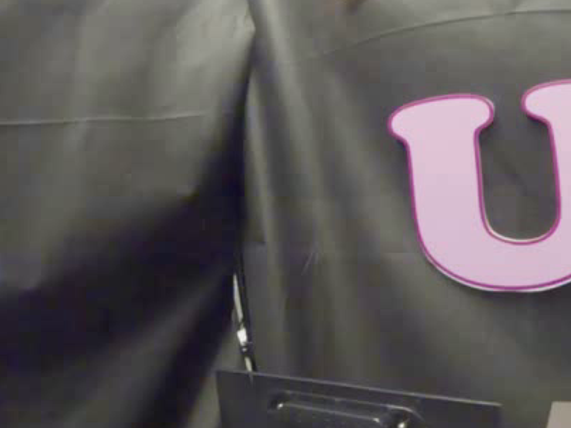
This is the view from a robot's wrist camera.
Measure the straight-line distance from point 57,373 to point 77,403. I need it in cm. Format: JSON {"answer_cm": 5.0}
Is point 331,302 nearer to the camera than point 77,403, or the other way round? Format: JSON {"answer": "point 77,403"}
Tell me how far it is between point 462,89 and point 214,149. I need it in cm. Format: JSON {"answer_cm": 37.1}
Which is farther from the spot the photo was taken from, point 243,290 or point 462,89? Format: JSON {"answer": "point 243,290"}
